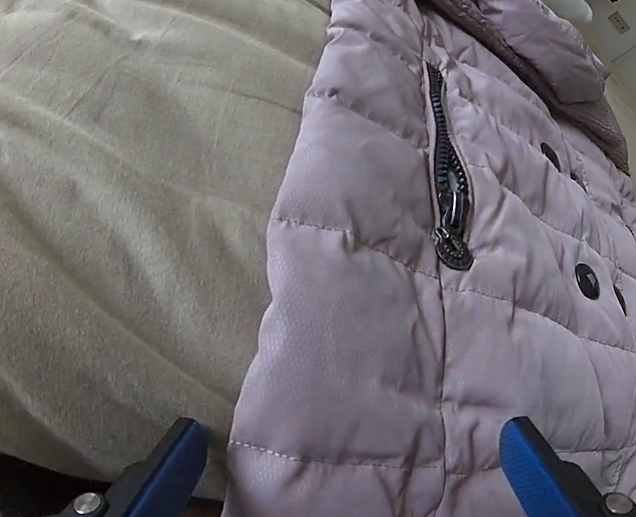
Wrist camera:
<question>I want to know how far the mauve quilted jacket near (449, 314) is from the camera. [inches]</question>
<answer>6.0 inches</answer>
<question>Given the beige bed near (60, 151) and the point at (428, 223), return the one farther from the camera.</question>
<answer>the point at (428, 223)</answer>
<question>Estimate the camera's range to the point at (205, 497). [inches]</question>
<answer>4.2 inches</answer>
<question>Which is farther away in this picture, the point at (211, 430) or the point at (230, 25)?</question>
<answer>the point at (230, 25)</answer>
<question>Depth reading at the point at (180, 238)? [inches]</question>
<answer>5.2 inches</answer>
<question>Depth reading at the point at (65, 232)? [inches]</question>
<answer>4.4 inches</answer>
